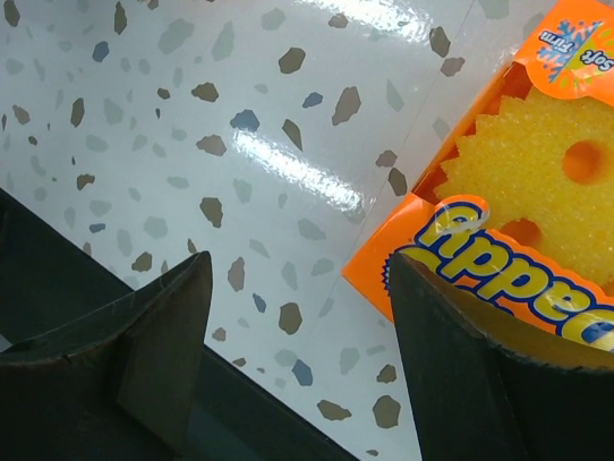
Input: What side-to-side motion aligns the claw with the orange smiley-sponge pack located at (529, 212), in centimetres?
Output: right: 8.2 centimetres
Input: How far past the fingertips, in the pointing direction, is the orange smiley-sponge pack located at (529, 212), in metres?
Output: 0.019 metres
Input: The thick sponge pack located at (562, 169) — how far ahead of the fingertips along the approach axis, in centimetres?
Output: 2.7 centimetres
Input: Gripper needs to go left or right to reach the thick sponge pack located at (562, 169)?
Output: right
